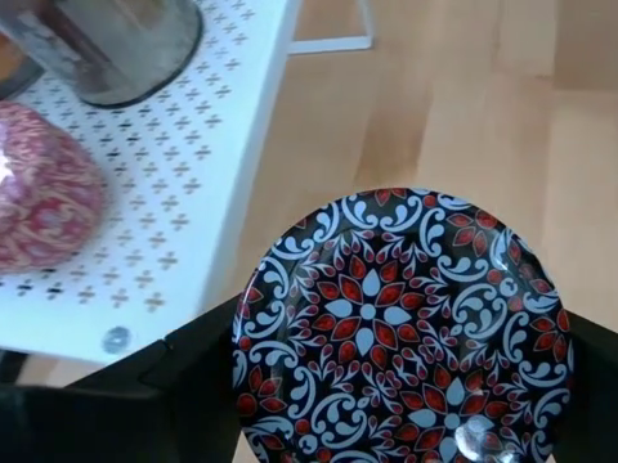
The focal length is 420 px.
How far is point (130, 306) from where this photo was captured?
0.526 ft

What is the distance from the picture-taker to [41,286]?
7.01 inches

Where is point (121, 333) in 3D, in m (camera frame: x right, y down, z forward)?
(-0.068, 0.037, 0.157)

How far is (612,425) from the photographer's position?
6.5 centimetres

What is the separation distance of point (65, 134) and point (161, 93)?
0.170 ft

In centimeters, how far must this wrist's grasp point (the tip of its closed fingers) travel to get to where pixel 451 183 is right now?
22.8

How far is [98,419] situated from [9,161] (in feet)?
0.45

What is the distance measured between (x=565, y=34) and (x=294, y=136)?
247 millimetres

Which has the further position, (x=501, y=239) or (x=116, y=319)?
(x=116, y=319)

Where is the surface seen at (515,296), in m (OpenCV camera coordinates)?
(0.035, 0.011, 0.068)

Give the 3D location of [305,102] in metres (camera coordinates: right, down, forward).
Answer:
(-0.002, -0.119, 0.388)

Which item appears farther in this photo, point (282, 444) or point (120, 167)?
point (120, 167)

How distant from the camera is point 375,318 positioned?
7.1cm

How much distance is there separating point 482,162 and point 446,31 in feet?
0.48

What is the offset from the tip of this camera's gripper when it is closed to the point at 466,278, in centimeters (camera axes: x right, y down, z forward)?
(0.7, -1.2, -3.9)

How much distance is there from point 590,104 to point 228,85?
275 mm

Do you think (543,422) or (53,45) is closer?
(543,422)

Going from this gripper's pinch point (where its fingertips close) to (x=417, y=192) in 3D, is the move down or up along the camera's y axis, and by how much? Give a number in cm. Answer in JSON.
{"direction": "up", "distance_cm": 2.7}

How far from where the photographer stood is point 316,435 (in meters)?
0.07

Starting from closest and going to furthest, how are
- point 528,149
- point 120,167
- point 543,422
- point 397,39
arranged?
1. point 543,422
2. point 120,167
3. point 528,149
4. point 397,39

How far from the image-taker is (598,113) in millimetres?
296

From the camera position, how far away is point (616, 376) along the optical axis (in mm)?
63

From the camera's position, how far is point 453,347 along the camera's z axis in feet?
0.23

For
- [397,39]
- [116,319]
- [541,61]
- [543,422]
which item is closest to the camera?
[543,422]

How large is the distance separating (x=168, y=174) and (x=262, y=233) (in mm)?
164

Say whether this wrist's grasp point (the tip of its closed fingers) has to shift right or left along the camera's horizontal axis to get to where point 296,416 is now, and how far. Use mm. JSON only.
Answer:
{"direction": "left", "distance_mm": 22}

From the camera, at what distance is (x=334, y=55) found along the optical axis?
402 mm
